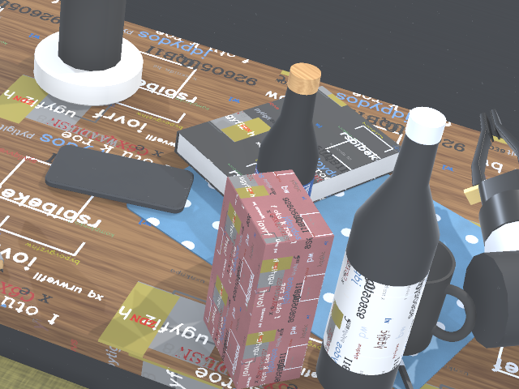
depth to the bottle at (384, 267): 3.3 ft.
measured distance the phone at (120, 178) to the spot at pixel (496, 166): 1.6 ft.
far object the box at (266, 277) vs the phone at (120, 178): The phone.
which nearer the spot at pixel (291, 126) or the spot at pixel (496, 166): The spot at pixel (291, 126).
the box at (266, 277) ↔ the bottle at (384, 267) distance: 0.3 ft.
